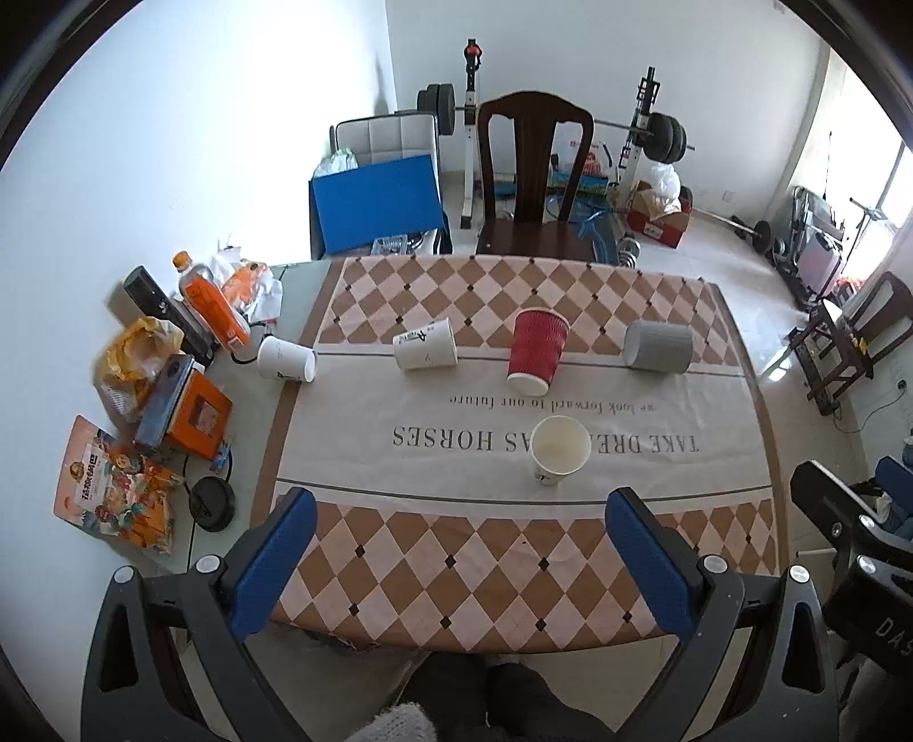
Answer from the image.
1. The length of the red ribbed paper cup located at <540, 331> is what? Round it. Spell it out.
thirteen centimetres
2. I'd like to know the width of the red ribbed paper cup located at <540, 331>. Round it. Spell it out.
seven centimetres
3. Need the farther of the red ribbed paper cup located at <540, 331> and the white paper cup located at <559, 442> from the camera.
the red ribbed paper cup
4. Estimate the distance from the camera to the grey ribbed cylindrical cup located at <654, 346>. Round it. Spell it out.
forty-nine centimetres
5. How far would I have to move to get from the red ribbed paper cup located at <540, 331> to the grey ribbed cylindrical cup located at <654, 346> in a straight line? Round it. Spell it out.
nineteen centimetres
